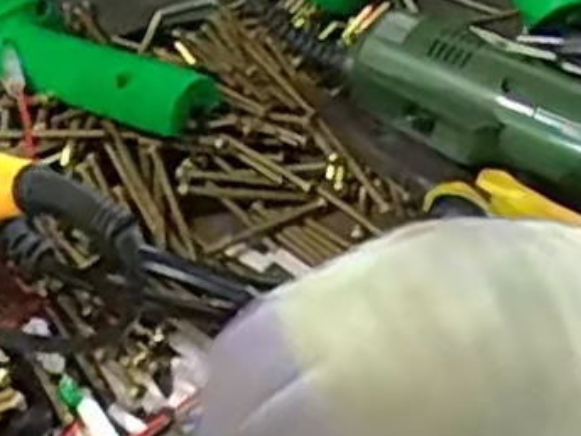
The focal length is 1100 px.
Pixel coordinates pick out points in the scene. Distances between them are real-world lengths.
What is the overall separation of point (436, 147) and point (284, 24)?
77 mm

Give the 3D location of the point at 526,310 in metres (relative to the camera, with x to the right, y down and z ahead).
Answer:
(0.045, 0.017, 0.210)

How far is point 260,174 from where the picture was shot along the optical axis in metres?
0.417

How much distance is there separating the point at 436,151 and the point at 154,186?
10.6cm

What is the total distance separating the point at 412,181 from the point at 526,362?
0.202m

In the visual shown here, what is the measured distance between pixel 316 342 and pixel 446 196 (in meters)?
0.176

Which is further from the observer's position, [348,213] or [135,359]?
[348,213]

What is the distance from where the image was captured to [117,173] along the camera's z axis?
1.363ft

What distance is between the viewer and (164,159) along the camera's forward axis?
421 mm

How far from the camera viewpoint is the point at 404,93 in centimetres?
40.8

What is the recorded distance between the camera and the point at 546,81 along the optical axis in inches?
15.81

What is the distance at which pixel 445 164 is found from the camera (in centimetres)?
41.1

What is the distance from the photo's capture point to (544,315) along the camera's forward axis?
21.1cm

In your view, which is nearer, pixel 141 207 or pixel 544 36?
pixel 141 207

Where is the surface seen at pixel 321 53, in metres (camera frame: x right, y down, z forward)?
(0.012, -0.064, 0.428)

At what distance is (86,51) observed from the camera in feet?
1.429

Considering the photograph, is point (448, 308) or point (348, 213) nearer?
point (448, 308)

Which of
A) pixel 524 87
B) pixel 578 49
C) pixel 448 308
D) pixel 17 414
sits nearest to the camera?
pixel 448 308

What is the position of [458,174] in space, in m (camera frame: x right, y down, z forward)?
(0.062, -0.016, 0.408)

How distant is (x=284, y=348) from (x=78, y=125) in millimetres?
227

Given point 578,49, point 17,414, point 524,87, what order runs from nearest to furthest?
point 17,414, point 524,87, point 578,49

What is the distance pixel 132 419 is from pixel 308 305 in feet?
0.417

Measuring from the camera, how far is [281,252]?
0.396 meters
